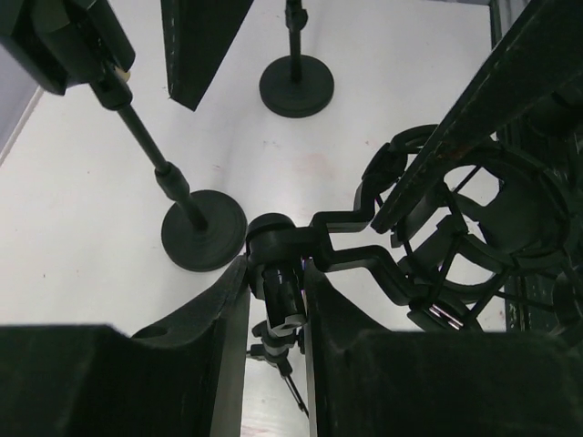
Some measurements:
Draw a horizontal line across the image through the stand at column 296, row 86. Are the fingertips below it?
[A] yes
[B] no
[A] yes
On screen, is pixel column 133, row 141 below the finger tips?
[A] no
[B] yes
[A] no
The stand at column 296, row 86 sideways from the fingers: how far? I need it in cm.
right by 1.1 cm
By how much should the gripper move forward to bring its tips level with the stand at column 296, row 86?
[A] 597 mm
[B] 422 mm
[B] 422 mm
